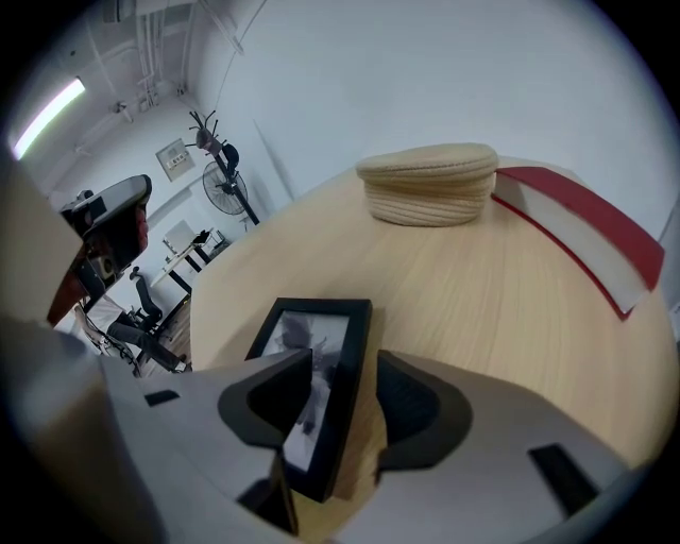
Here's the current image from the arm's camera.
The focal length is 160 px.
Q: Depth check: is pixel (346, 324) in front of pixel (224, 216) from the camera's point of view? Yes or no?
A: Yes.
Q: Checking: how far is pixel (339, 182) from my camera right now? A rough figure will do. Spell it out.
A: Six hundred millimetres.
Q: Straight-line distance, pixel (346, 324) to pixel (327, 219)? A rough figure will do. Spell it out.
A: Two hundred sixty-seven millimetres.
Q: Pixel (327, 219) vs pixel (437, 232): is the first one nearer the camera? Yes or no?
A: No.
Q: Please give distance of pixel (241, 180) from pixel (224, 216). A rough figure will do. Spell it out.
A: Six hundred eighty millimetres.
